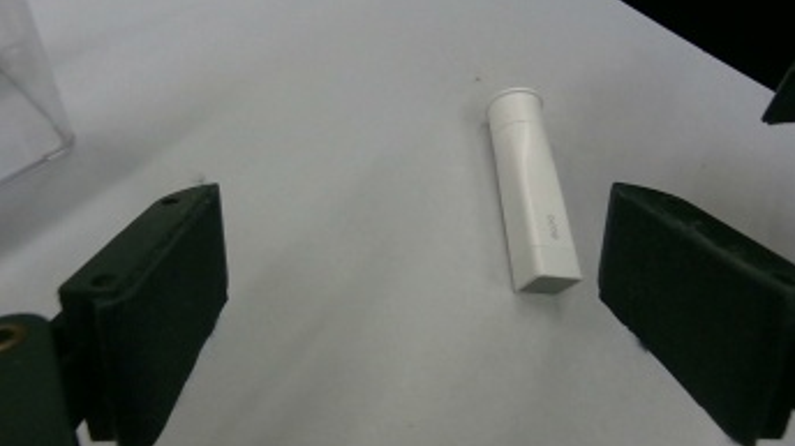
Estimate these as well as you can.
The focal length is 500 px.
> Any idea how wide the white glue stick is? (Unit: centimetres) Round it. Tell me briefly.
From the image, the width of the white glue stick is estimated at 2 centimeters.
